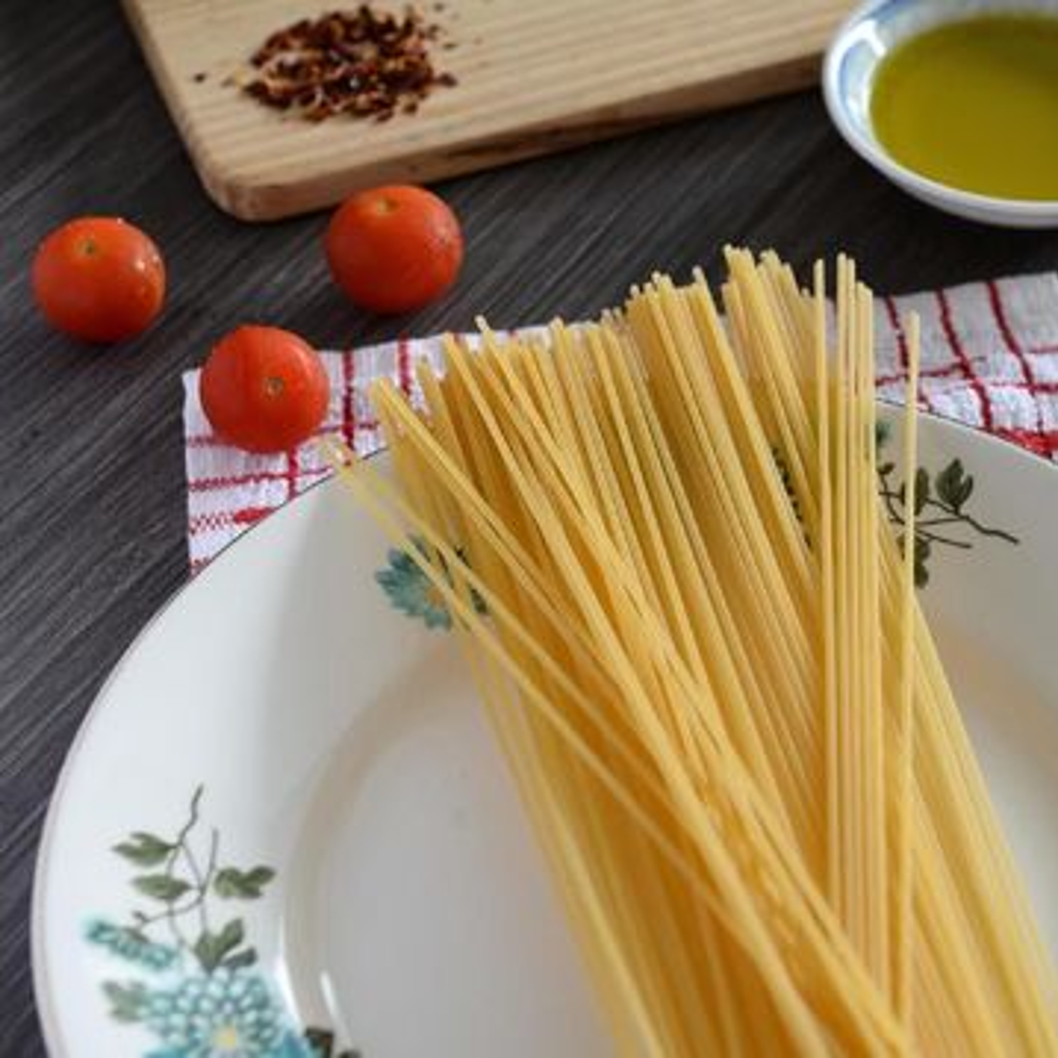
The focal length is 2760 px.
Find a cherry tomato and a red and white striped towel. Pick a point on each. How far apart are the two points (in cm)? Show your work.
Cherry tomato: pixel (393, 249), depth ≈ 57.4 cm
Red and white striped towel: pixel (962, 381), depth ≈ 57.3 cm
Difference across the image ≈ 12.1 cm
Depth difference = 57.4 − 57.3 = 0.1 cm
Distance = √(difference across the image² + depth difference²) = √(12.1² + 0.1²) = 12.1 cm
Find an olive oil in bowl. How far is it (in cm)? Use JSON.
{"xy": [1027, 110], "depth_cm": 61.4}
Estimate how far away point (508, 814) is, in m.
0.48
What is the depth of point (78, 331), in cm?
57.7
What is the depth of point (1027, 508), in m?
0.51
